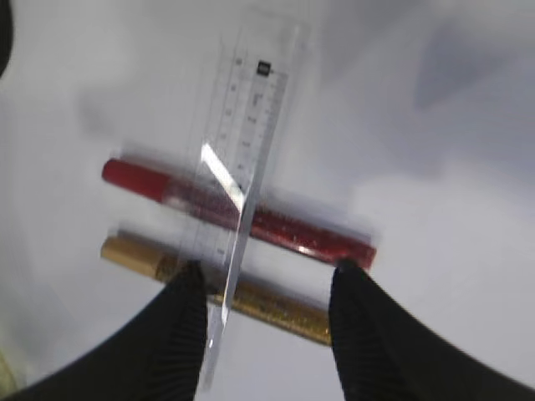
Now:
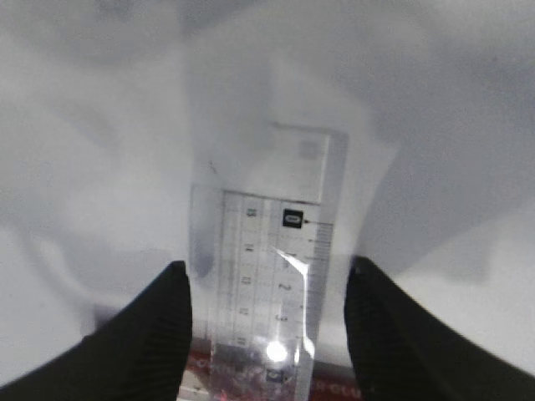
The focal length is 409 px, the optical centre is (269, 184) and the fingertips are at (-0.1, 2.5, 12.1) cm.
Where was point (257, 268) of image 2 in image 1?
[237, 102]
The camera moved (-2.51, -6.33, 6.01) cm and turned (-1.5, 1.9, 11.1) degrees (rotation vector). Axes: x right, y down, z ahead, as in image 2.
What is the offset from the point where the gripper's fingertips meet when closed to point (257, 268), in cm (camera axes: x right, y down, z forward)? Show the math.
In image 1: (237, 102)
Lens distortion: small
Without the rotation = (237, 102) rotated by (1.5, -1.9, -11.1) degrees = (207, 100)
Disparity in y = 100 - 268 = -168 px
Pixels from centre = 100 - 184 = -84 px
Depth = (focal length * move down - pixels from centre * move ahead) / disparity = (409 * (-6.33) - (-84) * 6.01) / (-168) = (-2588.97 - (-504.84)) / (-168) = -2084.13 / (-168) = 12.4 cm
Right of the camera = (x - centre x) * depth / focal length = (257 - 269) * 12.4 / 409 = -0.4 cm
Down from the camera = (y - centre y) * depth / focal length = (268 - 184) * 12.4 / 409 = 2.5 cm
Offset = (right, down, depth) - fingertips = (-0.4, 2.5, 12.4) - (-0.1, 2.5, 12.1) = (-0.3, 0.0, 0.3) cm
Between the fingers? yes
